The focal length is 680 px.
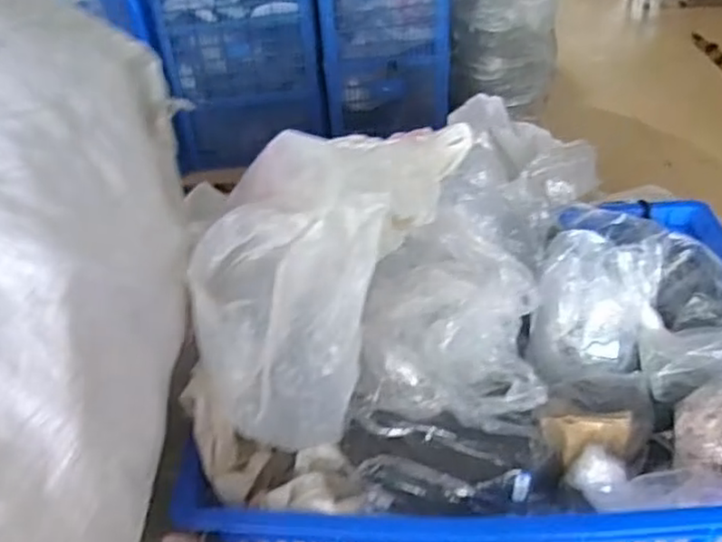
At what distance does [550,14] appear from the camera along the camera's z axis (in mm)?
2494

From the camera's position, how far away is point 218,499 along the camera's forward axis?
68.1 centimetres

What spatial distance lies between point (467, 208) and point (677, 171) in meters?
1.869

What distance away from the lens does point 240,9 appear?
89.44 inches

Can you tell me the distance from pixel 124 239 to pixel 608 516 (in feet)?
1.732

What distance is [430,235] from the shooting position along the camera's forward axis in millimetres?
846

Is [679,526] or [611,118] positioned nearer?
[679,526]

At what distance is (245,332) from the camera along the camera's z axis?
2.068 ft

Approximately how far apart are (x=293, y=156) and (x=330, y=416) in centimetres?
26.5

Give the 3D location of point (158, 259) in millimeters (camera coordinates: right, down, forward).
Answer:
(-185, -10, 609)

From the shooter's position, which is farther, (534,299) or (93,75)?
(534,299)

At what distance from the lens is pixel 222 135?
2.568m

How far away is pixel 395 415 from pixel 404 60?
1894 mm

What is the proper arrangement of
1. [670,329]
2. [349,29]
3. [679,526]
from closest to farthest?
[679,526] → [670,329] → [349,29]

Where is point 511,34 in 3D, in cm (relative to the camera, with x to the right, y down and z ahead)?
(53.1, -83.7, 243.3)

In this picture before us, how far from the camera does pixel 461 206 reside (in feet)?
2.632

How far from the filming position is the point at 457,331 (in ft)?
2.346

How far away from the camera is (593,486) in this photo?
66.8cm

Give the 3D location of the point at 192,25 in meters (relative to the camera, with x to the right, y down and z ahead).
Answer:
(-0.582, -0.846, 2.304)

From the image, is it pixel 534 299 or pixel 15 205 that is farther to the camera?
pixel 534 299

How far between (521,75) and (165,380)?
2.274m

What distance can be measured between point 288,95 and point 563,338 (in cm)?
188.4

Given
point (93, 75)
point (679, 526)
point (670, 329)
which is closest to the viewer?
point (93, 75)
